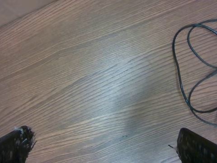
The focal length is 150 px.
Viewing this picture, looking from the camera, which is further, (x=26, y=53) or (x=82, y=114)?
(x=26, y=53)

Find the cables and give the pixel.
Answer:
(214, 73)

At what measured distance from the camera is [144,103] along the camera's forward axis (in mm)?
400

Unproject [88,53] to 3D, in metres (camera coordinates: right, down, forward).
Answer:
(-0.058, -0.081, 0.427)

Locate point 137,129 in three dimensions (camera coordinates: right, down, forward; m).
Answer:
(0.079, 0.131, 0.400)

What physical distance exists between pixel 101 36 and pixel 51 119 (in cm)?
28.7

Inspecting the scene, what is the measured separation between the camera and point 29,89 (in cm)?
44.7

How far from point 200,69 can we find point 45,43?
1.473 ft

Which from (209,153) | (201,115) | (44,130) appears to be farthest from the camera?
(44,130)

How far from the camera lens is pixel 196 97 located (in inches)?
15.12

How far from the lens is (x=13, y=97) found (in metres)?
0.454

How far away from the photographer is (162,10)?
40.5 cm

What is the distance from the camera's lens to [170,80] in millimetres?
394

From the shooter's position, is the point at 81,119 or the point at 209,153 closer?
the point at 209,153

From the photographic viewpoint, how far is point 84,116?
0.421 m

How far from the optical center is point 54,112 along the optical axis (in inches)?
17.06

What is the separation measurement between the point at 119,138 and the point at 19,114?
0.312 metres

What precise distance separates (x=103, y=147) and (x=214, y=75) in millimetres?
354
